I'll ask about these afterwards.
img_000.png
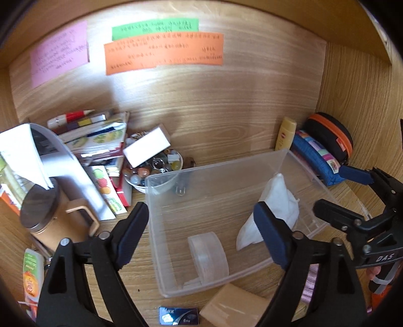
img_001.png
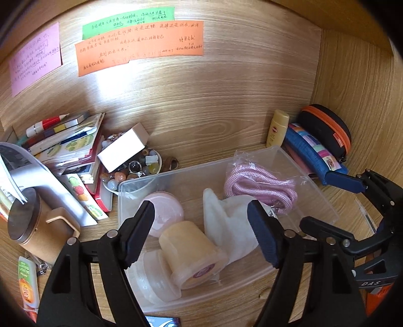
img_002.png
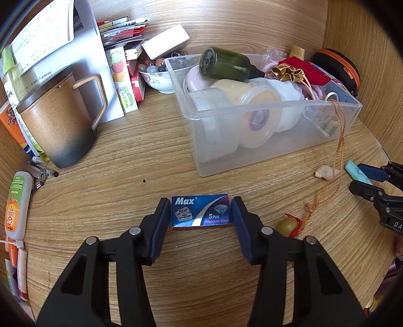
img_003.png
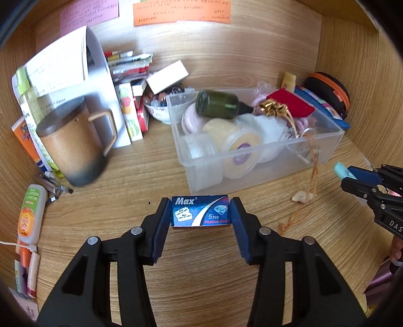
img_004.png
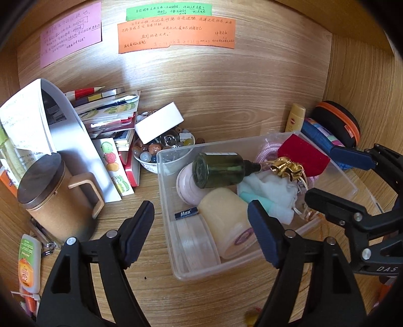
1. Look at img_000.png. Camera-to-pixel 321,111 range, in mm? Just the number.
339
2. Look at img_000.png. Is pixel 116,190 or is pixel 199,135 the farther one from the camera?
pixel 199,135
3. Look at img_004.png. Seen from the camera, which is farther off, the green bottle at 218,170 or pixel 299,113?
pixel 299,113
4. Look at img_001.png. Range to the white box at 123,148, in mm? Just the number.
197
